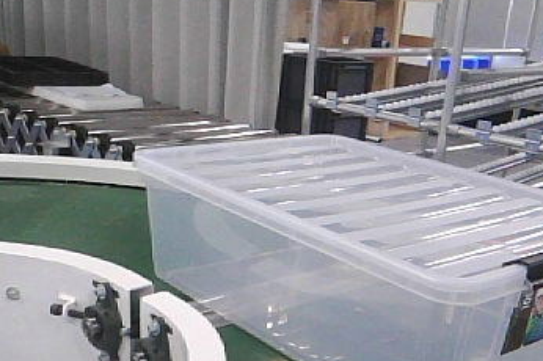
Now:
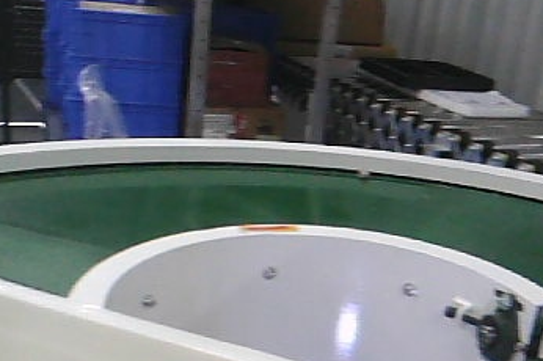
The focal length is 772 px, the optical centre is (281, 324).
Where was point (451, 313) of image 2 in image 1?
[58, 310]
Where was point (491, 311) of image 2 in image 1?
[93, 302]
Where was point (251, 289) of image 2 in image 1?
out of view
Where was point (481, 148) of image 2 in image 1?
[97, 141]
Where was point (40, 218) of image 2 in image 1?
out of view
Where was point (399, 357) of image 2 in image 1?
out of view
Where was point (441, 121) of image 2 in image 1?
[56, 117]
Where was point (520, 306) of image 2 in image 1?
[116, 294]
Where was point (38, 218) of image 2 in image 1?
out of view
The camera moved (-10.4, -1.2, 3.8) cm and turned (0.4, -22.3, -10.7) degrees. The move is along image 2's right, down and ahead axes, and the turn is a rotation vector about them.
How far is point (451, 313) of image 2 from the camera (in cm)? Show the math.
Match in image 1: (58, 310)
Lens distortion: small
Without the rotation = (58, 310) rotated by (-0.4, 22.3, 10.7) degrees = (369, 304)
Disparity in x = 369 - 451 = -82 px
Pixels from centre = 369 - 281 = 88 px
Depth = (focal length * move right - pixels from centre * move ahead) / disparity = (772 * (-10.4) - 88 * 3.8) / (-82) = (-8028.8 - 334.4) / (-82) = -8363.2 / (-82) = 102.0 cm
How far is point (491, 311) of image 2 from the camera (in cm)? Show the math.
Match in image 1: (93, 302)
Lens distortion: small
Without the rotation = (93, 302) rotated by (-0.4, 22.3, 10.7) degrees = (403, 302)
Disparity in x = 403 - 491 = -88 px
Pixels from centre = 403 - 281 = 122 px
Depth = (focal length * move right - pixels from centre * move ahead) / disparity = (772 * (-10.4) - 122 * 3.8) / (-88) = (-8028.8 - 463.6) / (-88) = -8492.4 / (-88) = 96.5 cm
